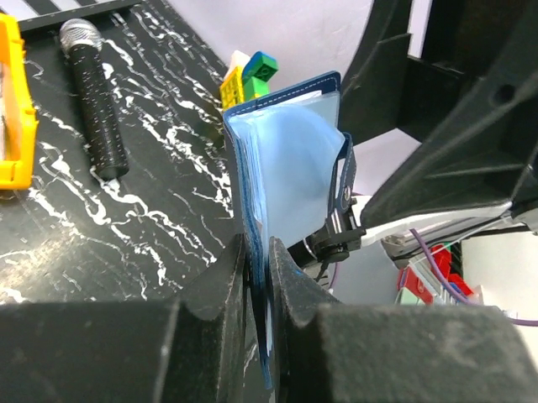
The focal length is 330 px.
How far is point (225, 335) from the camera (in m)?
0.061
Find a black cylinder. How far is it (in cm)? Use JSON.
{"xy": [103, 138], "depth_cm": 40.8}
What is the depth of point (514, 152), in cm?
15.9
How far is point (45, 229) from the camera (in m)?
0.352
